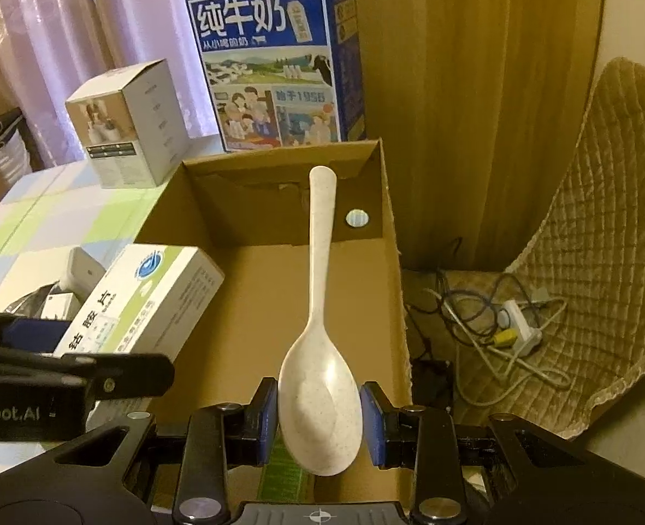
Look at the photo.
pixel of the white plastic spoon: (321, 395)
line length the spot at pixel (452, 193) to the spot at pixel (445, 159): 8.8 centimetres
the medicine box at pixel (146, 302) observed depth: 17.6 centimetres
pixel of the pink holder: not in the image
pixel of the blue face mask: not in the image
